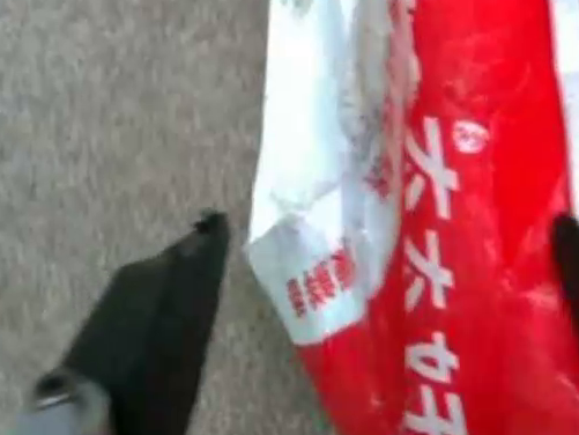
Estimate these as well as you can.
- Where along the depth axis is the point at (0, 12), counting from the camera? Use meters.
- 0.194 meters
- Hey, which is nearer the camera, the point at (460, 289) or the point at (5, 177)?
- the point at (460, 289)
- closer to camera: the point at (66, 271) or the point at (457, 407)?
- the point at (457, 407)
